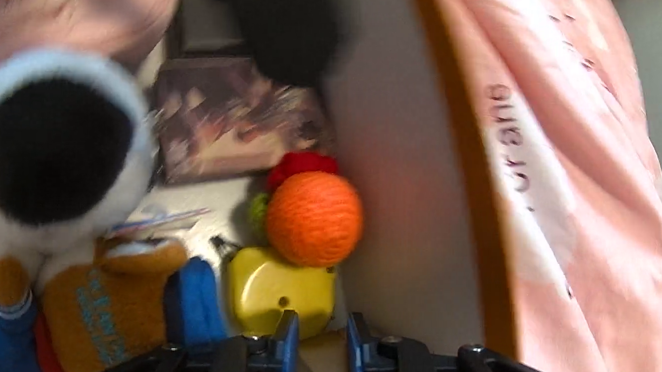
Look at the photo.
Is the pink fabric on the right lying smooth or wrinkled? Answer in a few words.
Wrinkled, with folds
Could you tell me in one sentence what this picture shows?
A slightly blurry view into a box or drawer holding a plush toy, an orange yarn-like ball, a yellow object and a dark picture-like item, with pink fabric alongside and gripper tips at the bottom.
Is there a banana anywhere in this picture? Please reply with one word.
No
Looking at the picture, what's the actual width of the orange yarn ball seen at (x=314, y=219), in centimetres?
5.0 cm
